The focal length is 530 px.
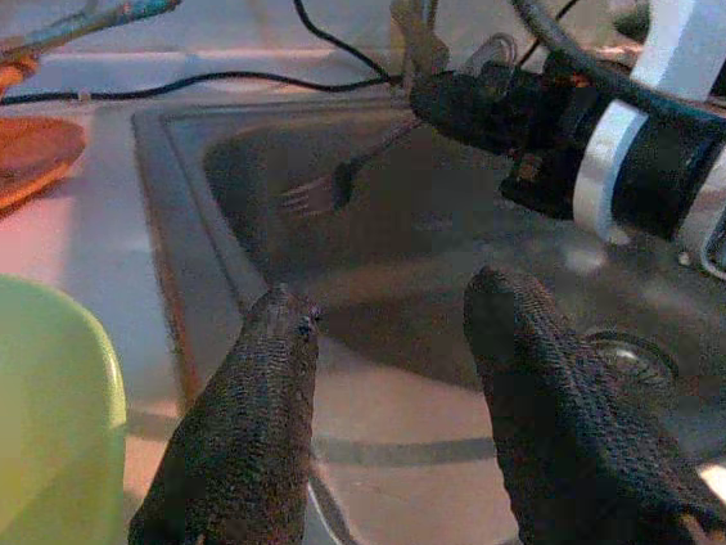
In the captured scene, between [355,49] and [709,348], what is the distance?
17.35 inches

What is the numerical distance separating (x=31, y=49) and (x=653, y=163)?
259 mm

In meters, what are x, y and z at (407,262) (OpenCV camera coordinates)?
(0.045, -0.009, 0.534)

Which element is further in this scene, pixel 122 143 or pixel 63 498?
pixel 122 143

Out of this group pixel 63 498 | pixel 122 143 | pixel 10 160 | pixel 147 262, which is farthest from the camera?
pixel 122 143

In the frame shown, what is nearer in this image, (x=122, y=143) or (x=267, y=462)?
(x=267, y=462)

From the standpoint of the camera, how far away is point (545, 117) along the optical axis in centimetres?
19.0

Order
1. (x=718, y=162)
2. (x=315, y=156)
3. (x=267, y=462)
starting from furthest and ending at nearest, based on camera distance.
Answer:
1. (x=315, y=156)
2. (x=718, y=162)
3. (x=267, y=462)

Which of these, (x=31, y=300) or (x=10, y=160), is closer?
(x=31, y=300)

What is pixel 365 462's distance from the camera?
119 mm

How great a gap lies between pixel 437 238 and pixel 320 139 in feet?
0.574

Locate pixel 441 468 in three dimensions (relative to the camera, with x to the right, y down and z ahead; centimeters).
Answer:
(1.8, 4.5, 12.0)

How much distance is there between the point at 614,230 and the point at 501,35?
45.0 centimetres

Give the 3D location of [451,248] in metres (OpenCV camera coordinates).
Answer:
(0.094, -0.025, 0.557)

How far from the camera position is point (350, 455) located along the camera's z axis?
0.121 m

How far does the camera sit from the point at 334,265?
1.615ft

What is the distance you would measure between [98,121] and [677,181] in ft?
1.238

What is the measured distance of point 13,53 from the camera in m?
0.225

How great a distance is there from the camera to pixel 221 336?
160mm

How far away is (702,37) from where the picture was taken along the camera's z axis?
0.544ft

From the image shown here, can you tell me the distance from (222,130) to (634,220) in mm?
305

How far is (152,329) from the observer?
0.167 m

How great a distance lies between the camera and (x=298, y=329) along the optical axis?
0.276 ft
